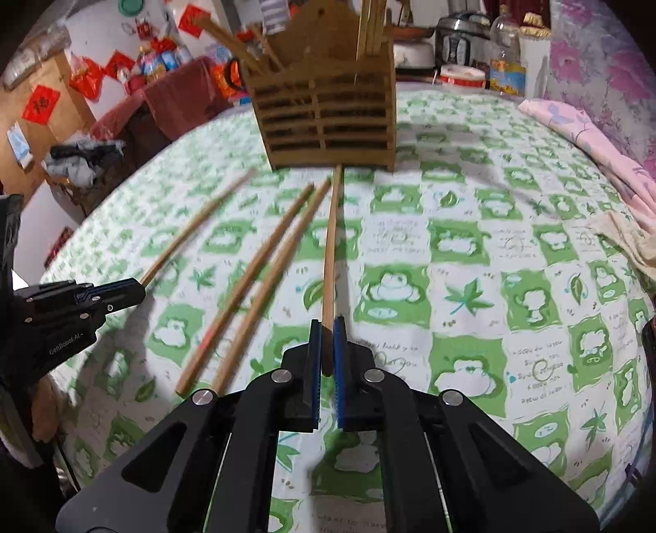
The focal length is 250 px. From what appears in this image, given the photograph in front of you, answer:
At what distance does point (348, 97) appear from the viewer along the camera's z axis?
194mm

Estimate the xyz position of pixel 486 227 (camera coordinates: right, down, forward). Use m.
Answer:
(0.119, -0.027, 0.164)

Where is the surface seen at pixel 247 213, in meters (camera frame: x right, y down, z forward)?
(-0.076, -0.046, 0.224)

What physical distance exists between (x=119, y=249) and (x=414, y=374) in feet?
1.091

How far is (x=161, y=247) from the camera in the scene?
0.216 m

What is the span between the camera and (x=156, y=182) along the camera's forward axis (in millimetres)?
352

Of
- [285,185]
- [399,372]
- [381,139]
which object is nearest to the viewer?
[399,372]

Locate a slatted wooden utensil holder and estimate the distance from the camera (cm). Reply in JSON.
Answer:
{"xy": [329, 119], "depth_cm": 21.4}

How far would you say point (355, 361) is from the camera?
0.297 ft

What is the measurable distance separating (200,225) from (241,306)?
0.119m

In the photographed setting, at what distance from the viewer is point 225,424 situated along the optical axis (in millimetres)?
61

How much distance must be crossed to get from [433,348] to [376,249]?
77 millimetres

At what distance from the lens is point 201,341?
0.142 meters

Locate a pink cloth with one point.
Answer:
(583, 130)

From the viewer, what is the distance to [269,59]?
213 mm

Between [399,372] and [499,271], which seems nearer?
[399,372]

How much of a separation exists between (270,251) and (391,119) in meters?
0.158

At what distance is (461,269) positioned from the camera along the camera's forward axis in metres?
0.145

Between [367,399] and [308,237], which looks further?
[308,237]
